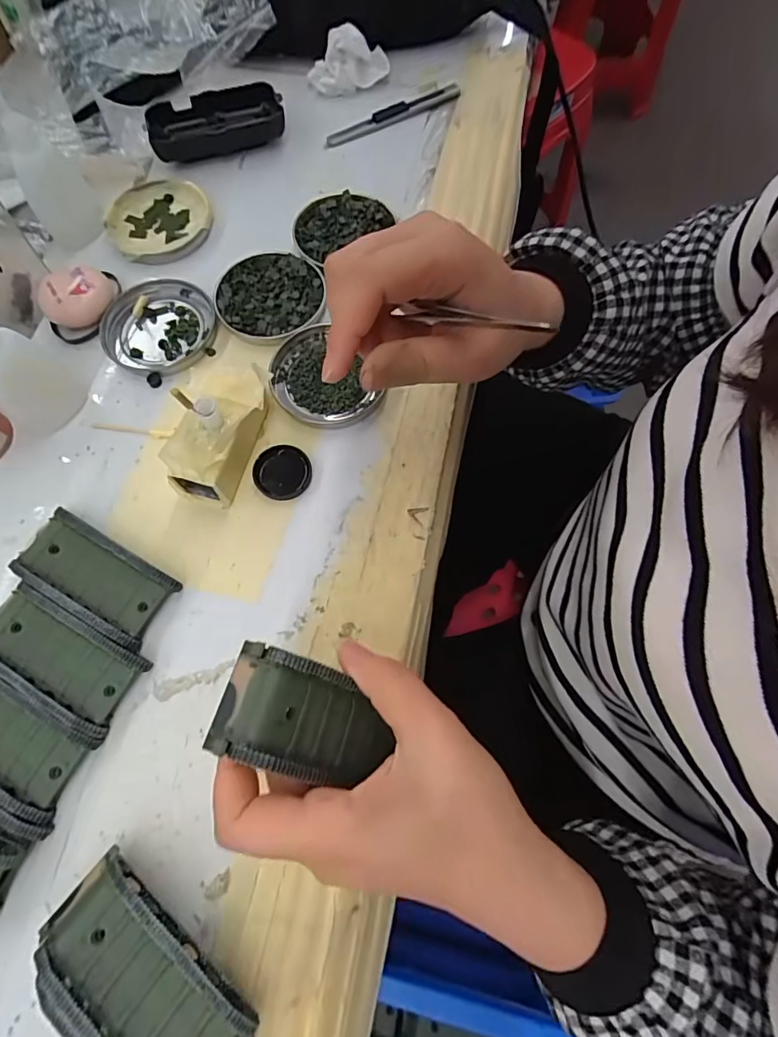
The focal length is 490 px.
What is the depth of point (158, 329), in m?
0.345
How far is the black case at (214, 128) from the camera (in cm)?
41.2
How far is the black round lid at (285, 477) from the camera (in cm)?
31.0
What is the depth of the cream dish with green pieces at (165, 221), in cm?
38.7
